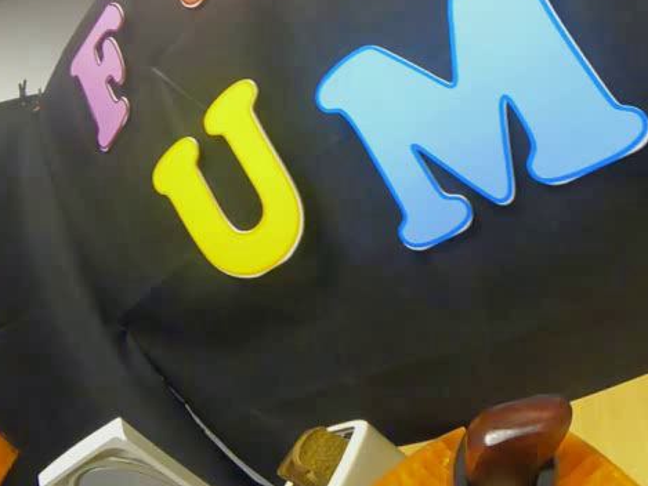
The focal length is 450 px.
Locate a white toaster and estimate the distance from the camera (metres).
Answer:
(335,467), 0.548 metres

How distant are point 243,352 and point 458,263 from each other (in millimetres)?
486

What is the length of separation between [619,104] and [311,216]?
446 millimetres

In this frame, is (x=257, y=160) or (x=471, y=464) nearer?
(x=471, y=464)

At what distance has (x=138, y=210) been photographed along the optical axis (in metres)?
0.838

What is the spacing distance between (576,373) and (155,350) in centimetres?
90.0

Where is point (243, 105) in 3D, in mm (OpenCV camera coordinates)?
(-138, -232, 654)

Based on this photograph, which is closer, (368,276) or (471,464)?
(471,464)

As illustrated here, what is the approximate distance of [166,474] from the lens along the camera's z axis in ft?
1.479

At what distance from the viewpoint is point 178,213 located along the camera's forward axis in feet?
2.575

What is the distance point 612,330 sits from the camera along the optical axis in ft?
1.572

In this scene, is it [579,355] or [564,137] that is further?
[579,355]

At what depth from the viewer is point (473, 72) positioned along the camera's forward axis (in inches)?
17.98

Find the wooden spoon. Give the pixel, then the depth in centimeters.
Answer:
(514,428), 9.2 centimeters

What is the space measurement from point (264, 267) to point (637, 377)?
1.998 ft

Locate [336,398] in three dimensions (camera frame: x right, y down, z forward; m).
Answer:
(0.005, 0.317, 0.770)

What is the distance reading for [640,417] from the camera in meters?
0.426

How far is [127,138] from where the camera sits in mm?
806

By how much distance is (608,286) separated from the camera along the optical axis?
461mm
